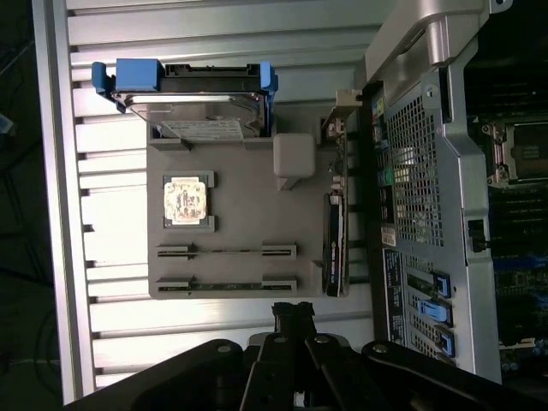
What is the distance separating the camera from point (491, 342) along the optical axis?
0.203m

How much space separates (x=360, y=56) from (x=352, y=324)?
299 millimetres

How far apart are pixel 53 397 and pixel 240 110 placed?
1.455 metres

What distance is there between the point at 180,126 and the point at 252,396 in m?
0.246

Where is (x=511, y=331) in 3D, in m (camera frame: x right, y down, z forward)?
(0.251, 0.129, 0.351)

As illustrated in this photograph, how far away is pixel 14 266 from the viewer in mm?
1143

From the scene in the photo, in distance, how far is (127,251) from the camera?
14.58 inches

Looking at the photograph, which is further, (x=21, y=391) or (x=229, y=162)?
(x=21, y=391)

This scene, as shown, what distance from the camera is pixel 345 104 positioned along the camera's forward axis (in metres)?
0.250

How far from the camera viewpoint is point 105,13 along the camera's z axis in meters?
0.371

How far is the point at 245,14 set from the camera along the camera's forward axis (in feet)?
1.228

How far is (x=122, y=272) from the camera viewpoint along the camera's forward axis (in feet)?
1.215

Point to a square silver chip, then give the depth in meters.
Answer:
[187,202], 0.350 meters

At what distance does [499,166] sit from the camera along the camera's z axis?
1.159 feet

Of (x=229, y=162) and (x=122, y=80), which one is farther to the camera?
(x=229, y=162)

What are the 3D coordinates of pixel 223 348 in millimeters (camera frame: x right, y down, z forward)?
(-15, 41, 100)

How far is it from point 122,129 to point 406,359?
367mm

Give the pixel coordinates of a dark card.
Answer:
(334, 245)

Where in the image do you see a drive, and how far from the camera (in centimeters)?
(183, 86), 21.8 centimeters
